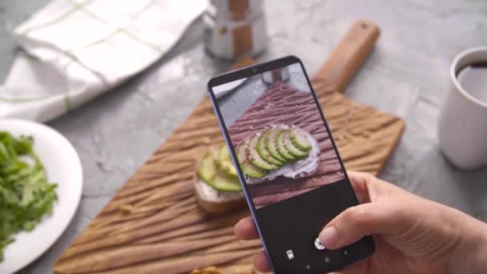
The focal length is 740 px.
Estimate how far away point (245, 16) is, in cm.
96.2
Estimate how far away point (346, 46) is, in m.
0.990
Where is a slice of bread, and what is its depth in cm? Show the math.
Pixel: (216, 198)
Endpoints: (195, 191), (243, 204)
Size in the image = √((243 - 195)² + (204 - 191)²) = 50 px
True size ≈ 5.5 cm
Depth = focal length × true size / size in the image = 740 × 5.5 / 50 = 81.4 cm
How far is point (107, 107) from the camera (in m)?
0.977
